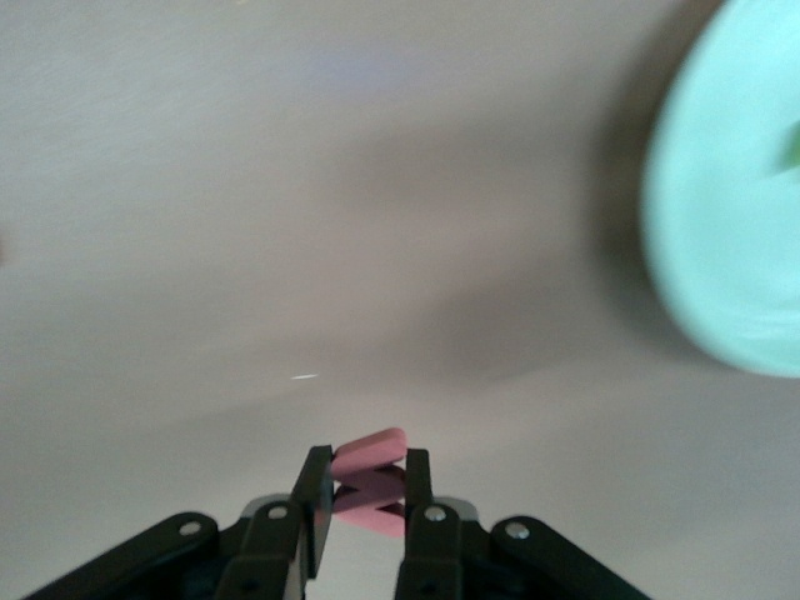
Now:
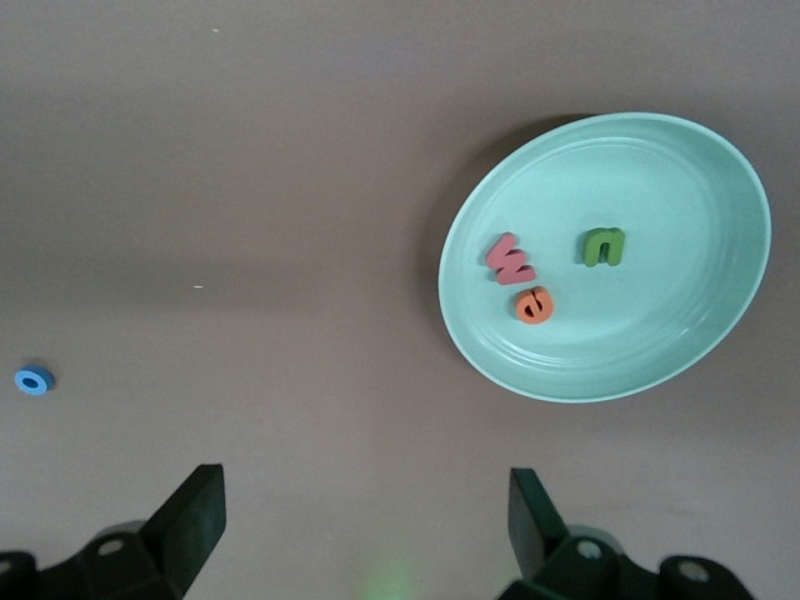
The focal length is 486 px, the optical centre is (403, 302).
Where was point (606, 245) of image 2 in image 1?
out of view
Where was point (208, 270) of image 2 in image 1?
[315, 348]
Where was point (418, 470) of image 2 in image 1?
[657, 535]
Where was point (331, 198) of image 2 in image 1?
[462, 185]
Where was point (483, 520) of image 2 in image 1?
[763, 580]
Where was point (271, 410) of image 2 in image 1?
hidden
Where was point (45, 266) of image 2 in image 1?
[101, 416]
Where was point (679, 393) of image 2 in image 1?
out of view
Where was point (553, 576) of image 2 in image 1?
on the gripper
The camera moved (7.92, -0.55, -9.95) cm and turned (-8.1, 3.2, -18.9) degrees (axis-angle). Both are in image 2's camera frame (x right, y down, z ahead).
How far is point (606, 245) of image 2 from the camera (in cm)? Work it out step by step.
Match in image 1: out of view, so can't triangulate
Depth ≈ 30.7 cm
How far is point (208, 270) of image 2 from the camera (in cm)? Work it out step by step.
Match in image 1: (315, 348)
Lens distortion: small
Corrected for the turn = (315, 348) rotated by (8.1, -3.2, 18.9) degrees = (288, 245)
Disparity in x = 288 − 208 = 80 px
Pixels from centre = 288 − 403 = -115 px
Depth = (focal length × move right − pixels from centre × move ahead) / disparity = (486 × 7.92 − (-115) × (-9.95)) / 80 = (3849.12 − 1144.25) / 80 = 2704.87 / 80 = 33.8 cm
